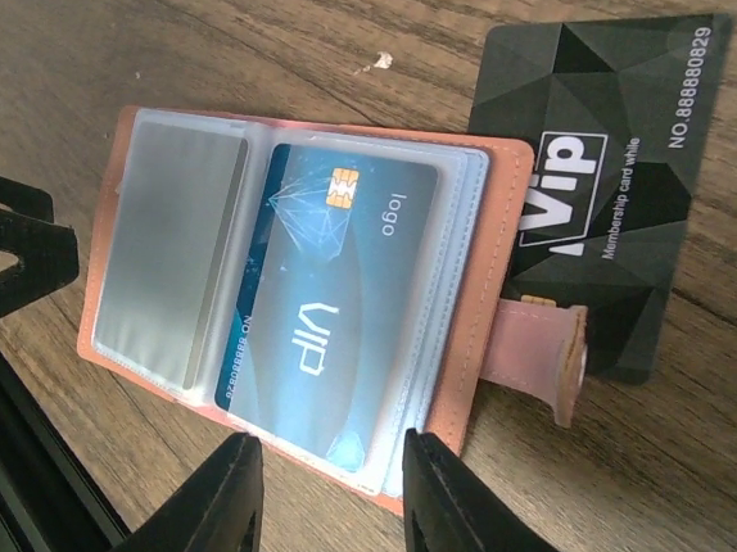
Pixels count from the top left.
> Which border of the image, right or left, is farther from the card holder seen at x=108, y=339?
right
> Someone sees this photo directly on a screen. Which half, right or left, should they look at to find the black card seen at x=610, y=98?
right
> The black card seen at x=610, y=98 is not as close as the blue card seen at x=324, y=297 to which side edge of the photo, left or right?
left
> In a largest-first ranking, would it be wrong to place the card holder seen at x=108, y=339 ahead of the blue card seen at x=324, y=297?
no
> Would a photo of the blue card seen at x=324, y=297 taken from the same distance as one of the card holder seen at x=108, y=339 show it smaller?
yes
